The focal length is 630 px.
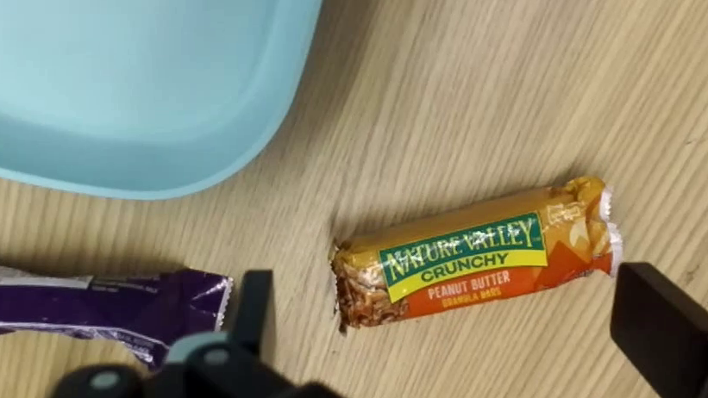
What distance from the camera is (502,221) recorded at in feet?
0.846

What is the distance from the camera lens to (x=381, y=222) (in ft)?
0.923

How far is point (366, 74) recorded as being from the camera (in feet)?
0.853

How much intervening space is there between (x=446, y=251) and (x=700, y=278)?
5.07 inches

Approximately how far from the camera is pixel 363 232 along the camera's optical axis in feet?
0.927

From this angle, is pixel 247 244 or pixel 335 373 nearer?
pixel 247 244

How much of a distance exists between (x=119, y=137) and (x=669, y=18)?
22.8 centimetres

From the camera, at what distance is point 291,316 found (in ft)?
0.965

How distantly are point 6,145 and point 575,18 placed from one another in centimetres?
23.2

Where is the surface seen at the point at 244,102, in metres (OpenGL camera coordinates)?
(-0.045, 0.039, -0.259)

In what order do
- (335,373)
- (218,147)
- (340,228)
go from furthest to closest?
1. (335,373)
2. (340,228)
3. (218,147)

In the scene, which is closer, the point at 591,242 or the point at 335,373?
the point at 591,242

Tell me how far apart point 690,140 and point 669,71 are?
33 millimetres

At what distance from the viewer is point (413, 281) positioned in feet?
0.862

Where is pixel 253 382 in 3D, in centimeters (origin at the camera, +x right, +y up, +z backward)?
(-1.7, -3.0, -10.3)

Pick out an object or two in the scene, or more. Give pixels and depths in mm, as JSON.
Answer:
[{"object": "light blue plate", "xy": [87, 46], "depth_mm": 250}, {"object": "purple-wrapped bar", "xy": [44, 306], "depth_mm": 249}]

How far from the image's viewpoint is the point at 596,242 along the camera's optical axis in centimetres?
26.8

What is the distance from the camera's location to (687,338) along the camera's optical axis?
128mm
